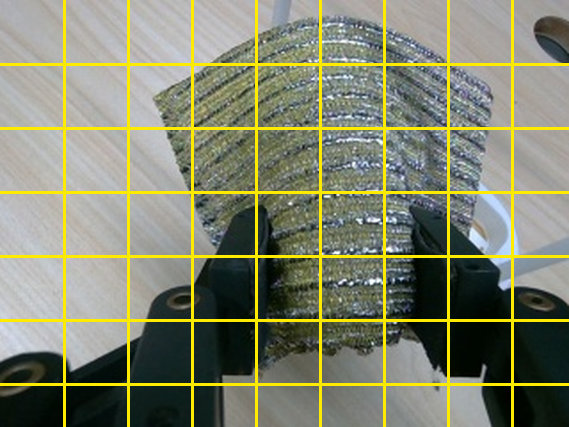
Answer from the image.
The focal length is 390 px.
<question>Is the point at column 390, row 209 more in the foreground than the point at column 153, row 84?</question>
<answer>yes</answer>
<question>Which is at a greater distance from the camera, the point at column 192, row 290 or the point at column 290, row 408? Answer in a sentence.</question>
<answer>From the camera's viewpoint, the farther of the point at column 192, row 290 and the point at column 290, row 408 is the point at column 290, row 408.</answer>
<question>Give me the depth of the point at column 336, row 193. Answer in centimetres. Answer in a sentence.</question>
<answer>The depth of the point at column 336, row 193 is 9.0 centimeters.</answer>
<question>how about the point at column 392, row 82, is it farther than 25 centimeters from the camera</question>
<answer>no</answer>
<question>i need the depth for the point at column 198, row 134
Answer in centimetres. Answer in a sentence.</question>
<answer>The point at column 198, row 134 has a depth from the camera of 11.4 centimeters.</answer>
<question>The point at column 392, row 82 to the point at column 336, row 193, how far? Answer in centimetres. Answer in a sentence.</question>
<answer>A straight line from the point at column 392, row 82 to the point at column 336, row 193 would be 4.0 centimeters long.</answer>
